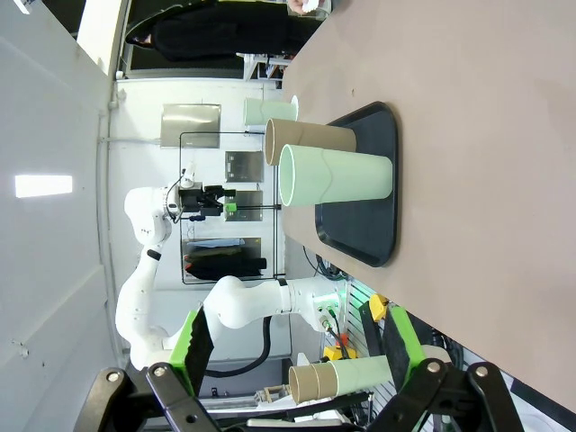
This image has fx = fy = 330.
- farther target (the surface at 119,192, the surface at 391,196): the surface at 119,192
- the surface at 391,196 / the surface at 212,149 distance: 13.2 feet
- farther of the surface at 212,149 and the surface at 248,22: the surface at 212,149
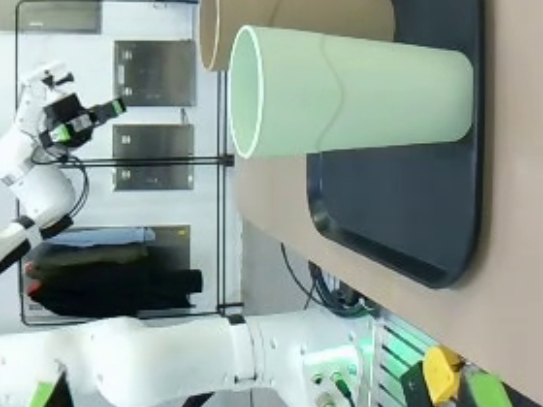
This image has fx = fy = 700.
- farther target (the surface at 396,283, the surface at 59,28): the surface at 59,28
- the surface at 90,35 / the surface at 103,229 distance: 3.9 feet
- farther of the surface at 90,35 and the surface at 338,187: the surface at 90,35
